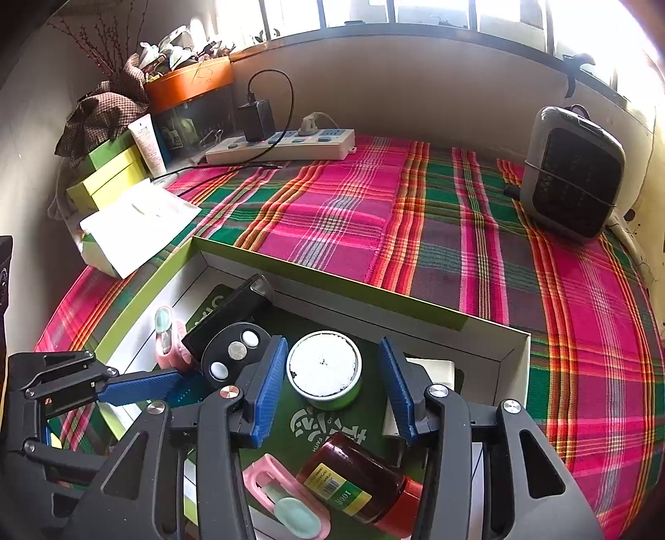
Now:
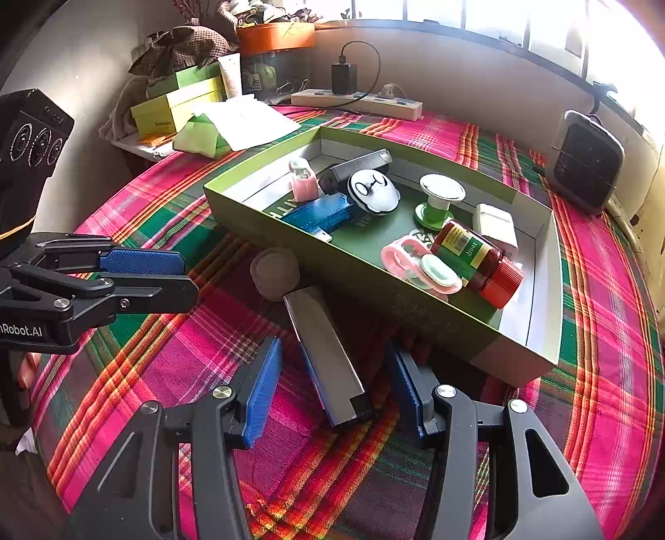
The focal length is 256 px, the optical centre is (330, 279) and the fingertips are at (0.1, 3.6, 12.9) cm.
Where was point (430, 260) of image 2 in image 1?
[288, 508]
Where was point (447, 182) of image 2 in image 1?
[333, 354]
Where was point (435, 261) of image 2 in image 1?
[294, 509]
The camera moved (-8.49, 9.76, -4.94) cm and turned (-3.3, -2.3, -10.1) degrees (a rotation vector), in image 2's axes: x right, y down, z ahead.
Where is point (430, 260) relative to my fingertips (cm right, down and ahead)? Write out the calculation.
Same point in image 1: (288, 508)
Lens distortion: too large to triangulate
Estimated depth ~ 13.0 cm
Right of the camera ~ 5.4 cm
Down from the camera ~ -1.0 cm
From the fingertips = (right, down, depth) - fingertips = (5.4, -1.0, 13.0) - (0.1, 3.6, 12.9) = (5.3, -4.6, 0.1) cm
Between the fingers? no
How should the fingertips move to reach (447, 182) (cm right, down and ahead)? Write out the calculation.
Same point in image 1: (333, 354)
Lens distortion: too large to triangulate
Estimated depth ~ 16.6 cm
Right of the camera ~ 8.6 cm
Down from the camera ~ -7.2 cm
From the fingertips = (right, down, depth) - fingertips = (8.6, -7.2, 16.6) - (0.1, 3.6, 12.9) = (8.5, -10.8, 3.7) cm
Between the fingers? no
